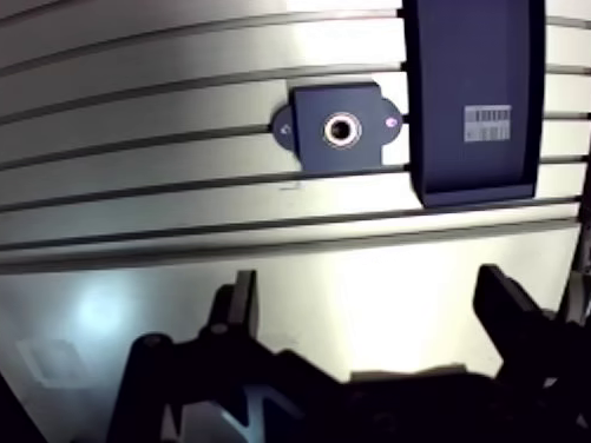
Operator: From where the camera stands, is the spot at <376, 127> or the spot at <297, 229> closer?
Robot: the spot at <376, 127>
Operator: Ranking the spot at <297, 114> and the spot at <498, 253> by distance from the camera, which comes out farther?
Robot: the spot at <498, 253>
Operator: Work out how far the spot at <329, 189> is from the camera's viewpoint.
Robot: approximately 441 mm
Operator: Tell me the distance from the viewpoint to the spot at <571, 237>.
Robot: approximately 460 mm
